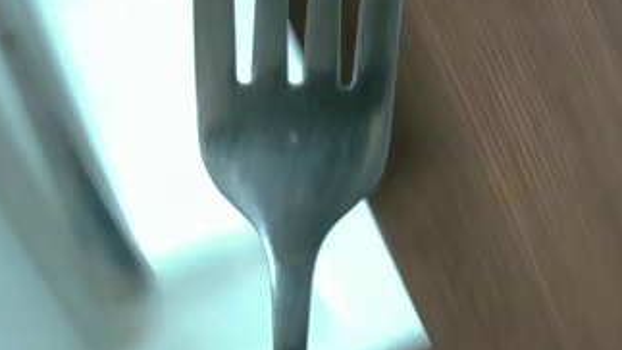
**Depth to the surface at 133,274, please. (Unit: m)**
Around 0.213 m

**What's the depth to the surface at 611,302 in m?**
Around 0.253 m

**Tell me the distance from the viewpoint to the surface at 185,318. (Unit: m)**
Around 0.213 m

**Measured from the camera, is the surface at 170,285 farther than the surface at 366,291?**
Yes

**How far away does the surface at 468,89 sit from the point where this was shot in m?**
Around 0.230 m

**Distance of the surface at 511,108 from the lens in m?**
Around 0.234 m

